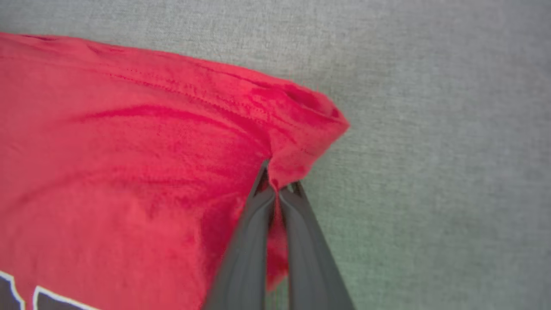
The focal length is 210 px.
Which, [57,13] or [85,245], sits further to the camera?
[57,13]

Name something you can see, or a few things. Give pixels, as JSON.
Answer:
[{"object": "garment", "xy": [297, 142]}]

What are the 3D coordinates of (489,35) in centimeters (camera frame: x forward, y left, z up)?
(11.8, -13.0, 7.1)

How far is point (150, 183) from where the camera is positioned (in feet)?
0.384

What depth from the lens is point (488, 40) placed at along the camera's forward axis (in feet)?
0.386

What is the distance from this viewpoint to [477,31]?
0.119 m

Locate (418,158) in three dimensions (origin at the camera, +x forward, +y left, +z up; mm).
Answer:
(112, -78, -3)

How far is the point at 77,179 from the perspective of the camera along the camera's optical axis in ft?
0.393

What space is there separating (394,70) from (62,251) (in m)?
0.219

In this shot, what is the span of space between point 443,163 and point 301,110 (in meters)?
0.082

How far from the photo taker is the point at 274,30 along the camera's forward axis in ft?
0.415

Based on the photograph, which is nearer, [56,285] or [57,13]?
[56,285]

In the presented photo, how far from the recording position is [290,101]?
113 millimetres

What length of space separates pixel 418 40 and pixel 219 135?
0.128 metres

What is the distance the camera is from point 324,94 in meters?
0.119

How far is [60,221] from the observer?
11.7cm

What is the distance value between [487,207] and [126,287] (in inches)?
7.99
